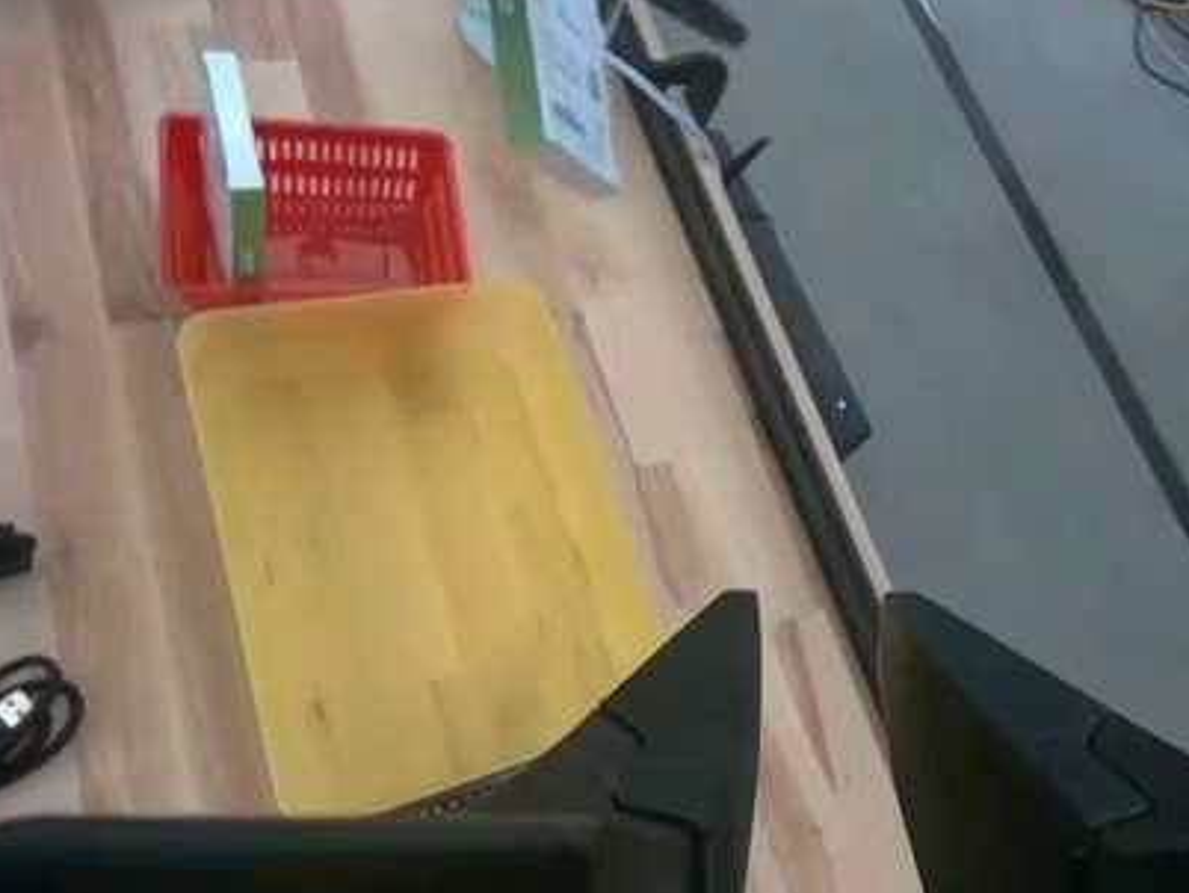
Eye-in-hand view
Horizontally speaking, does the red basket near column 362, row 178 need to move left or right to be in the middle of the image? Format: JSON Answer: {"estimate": "right"}
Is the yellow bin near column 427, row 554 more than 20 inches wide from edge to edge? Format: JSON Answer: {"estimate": false}
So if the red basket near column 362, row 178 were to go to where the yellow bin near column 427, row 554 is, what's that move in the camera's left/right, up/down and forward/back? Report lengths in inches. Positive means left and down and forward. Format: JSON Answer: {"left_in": -2.2, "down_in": 8.7, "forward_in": -2.1}
